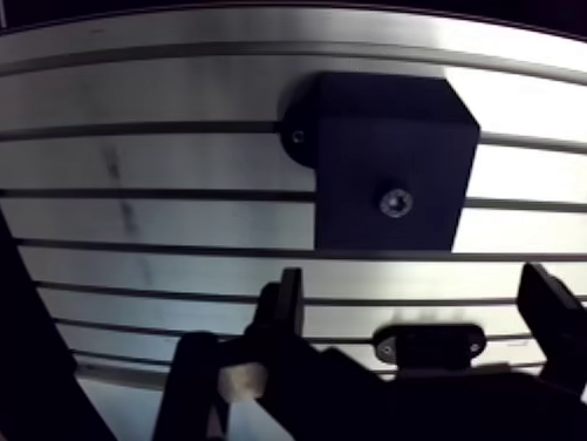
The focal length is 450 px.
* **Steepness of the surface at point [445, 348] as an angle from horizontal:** 29°
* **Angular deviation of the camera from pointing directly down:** 36°
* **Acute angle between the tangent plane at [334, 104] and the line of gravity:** 0°
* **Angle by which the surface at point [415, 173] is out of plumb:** 90°
